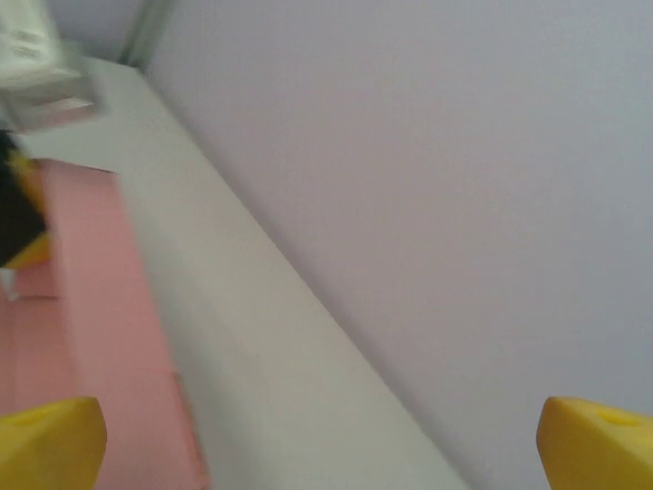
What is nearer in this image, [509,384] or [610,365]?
[610,365]

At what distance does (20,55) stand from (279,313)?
0.437 m

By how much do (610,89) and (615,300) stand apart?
22.7cm

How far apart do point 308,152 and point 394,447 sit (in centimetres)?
42.9

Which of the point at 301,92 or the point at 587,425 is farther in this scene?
the point at 301,92

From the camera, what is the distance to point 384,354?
64.9 centimetres

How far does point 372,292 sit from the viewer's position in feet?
2.118

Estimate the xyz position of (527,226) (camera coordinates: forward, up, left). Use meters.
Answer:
(0.518, 0.023, -0.238)

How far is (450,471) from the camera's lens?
573mm

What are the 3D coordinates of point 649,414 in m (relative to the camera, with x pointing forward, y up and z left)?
(0.481, -0.188, -0.358)

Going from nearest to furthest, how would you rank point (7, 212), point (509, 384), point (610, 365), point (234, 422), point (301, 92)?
point (7, 212) → point (234, 422) → point (610, 365) → point (509, 384) → point (301, 92)

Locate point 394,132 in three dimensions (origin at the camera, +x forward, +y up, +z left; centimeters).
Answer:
(58.9, 15.2, -9.1)

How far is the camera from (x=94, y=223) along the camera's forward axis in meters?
0.212

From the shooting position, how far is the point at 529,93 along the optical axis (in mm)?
495

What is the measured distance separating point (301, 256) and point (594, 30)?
18.57 inches

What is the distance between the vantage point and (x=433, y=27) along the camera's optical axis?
1.772 feet

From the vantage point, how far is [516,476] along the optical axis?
0.571 meters

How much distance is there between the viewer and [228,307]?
530mm

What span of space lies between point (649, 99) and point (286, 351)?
1.566 feet

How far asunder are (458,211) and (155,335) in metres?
0.451

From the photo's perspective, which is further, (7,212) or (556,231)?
(556,231)

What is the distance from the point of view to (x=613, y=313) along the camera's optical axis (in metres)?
0.484

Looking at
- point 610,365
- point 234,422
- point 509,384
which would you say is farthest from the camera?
point 509,384
